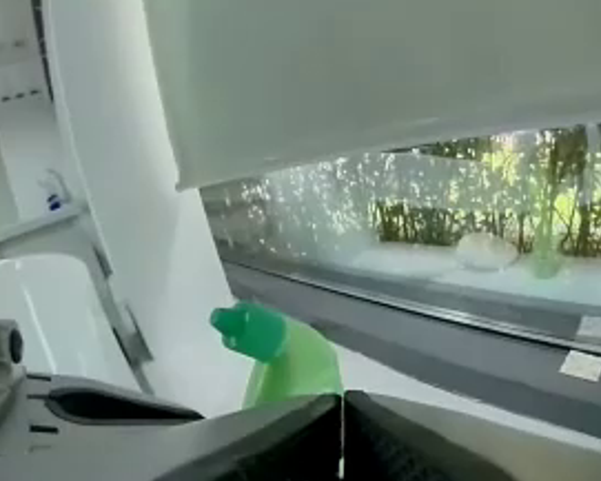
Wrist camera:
- d_depth(the surface at (502, 415), the bottle @ (284, 360)): 104 mm
- distance from camera to the surface at (338, 300): 587 mm
- excess range of the surface at (160, 360) relative to the surface at (540, 377): 394 mm
- shallower of the surface at (251, 320) and the surface at (167, 304): the surface at (251, 320)
- range to the surface at (371, 145): 240 mm
- line length the bottle @ (284, 360) to the surface at (502, 415): 276 mm
